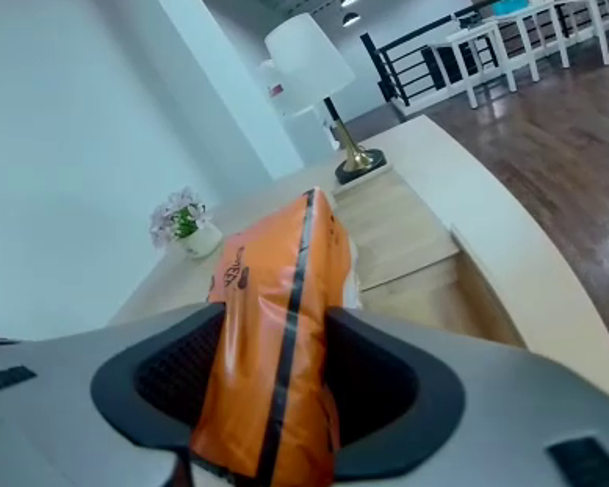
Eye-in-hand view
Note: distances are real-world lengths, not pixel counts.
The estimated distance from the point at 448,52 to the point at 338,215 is 347 cm.
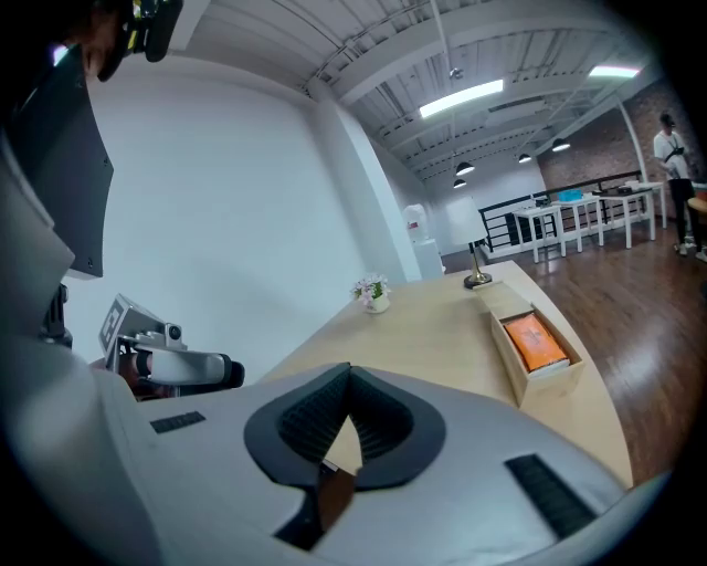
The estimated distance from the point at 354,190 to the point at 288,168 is 60 cm.
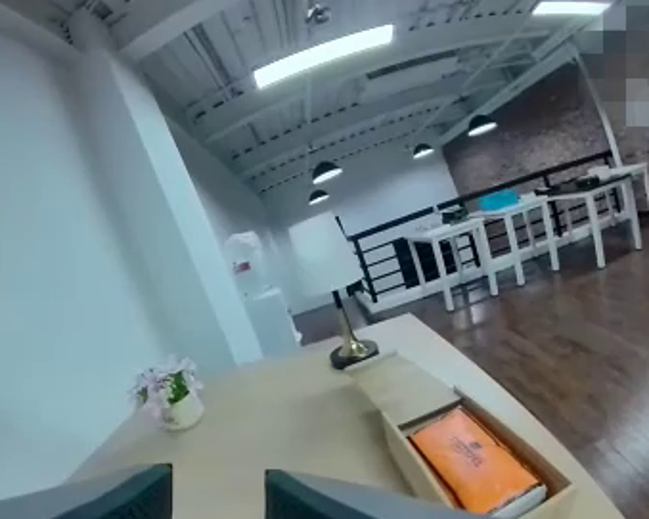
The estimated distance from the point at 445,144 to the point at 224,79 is 474 cm.
